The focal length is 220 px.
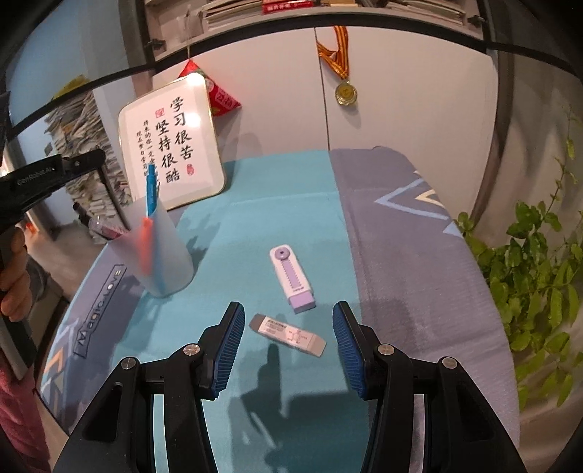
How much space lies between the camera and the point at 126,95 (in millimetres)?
446

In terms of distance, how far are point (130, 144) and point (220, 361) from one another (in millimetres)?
437

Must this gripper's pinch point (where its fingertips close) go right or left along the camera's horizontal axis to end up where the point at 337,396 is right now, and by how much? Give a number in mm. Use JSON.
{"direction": "right", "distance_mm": 34}

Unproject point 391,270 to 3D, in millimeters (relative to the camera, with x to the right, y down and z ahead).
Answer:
(103, 23, 211)

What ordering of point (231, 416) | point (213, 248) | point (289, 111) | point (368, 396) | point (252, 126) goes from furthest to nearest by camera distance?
point (252, 126) > point (289, 111) > point (213, 248) > point (231, 416) > point (368, 396)

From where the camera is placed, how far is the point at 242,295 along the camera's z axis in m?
0.217

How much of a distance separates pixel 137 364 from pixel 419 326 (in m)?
0.199

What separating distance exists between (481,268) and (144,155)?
28.08 inches

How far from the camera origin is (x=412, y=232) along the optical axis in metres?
0.242

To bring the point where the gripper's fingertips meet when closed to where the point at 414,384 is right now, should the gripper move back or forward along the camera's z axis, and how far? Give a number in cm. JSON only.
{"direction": "back", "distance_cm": 6.8}

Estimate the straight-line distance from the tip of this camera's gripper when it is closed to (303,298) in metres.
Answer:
0.064

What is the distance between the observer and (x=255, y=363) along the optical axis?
0.543 feet

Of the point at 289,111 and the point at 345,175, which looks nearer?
the point at 345,175

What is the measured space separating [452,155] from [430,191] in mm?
399

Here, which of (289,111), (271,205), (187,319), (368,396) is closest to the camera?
(368,396)

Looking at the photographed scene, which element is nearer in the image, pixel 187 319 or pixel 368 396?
pixel 368 396

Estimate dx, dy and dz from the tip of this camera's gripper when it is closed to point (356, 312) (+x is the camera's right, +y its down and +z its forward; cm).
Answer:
(5.7, 2.0, 5.7)

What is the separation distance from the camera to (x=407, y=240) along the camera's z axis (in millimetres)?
236

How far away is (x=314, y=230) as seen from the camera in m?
0.270

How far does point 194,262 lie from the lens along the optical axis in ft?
0.859

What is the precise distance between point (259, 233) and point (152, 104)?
33.2 cm

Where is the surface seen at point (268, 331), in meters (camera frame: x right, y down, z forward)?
(-0.018, 0.068, 0.176)

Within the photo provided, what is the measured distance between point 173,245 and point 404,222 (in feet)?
0.891

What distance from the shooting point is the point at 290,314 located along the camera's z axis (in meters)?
0.196

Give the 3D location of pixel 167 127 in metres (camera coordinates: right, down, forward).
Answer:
(-0.218, -0.217, 0.316)

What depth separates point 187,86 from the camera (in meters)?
0.296

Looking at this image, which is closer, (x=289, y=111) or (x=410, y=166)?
(x=410, y=166)
